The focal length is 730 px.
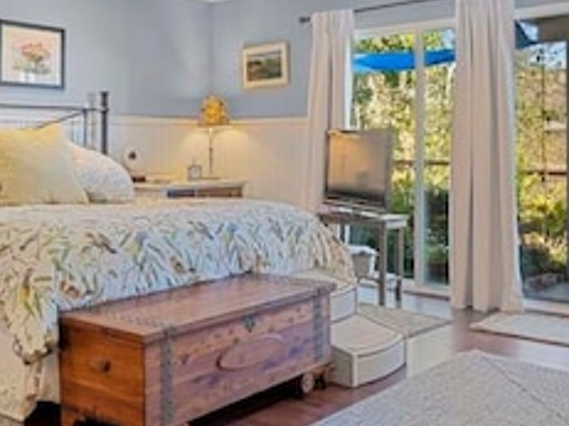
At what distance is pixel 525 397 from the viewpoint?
341cm

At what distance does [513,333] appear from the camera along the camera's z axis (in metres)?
4.56

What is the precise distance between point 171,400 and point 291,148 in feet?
12.5

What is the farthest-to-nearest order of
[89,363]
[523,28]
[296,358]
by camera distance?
[523,28] > [296,358] > [89,363]

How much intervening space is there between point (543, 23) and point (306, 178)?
6.84 ft

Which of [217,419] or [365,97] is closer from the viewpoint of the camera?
[217,419]

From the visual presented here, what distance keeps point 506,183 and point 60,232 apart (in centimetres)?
324

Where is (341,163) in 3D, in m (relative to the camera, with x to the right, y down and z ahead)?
(0.40, -0.38, 5.43)

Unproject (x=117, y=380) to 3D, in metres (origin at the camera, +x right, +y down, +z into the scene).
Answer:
(-0.61, 0.60, 2.62)

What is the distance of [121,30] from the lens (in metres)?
5.84

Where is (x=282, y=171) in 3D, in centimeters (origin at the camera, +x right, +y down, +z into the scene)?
(-4, -37, 630)

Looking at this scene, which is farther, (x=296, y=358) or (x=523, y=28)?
(x=523, y=28)

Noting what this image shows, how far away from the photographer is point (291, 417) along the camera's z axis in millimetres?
3128

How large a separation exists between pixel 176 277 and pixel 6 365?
0.80 meters

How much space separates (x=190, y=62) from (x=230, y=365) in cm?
418

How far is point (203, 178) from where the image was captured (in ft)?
21.4

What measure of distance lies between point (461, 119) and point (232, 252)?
7.87 ft

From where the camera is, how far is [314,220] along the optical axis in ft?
13.4

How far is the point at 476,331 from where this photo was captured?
15.2 ft

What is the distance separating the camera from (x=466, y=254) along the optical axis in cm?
526

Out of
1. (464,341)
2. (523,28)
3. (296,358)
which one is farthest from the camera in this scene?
(523,28)

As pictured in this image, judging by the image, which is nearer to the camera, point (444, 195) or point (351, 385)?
point (351, 385)

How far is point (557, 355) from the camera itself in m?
4.14
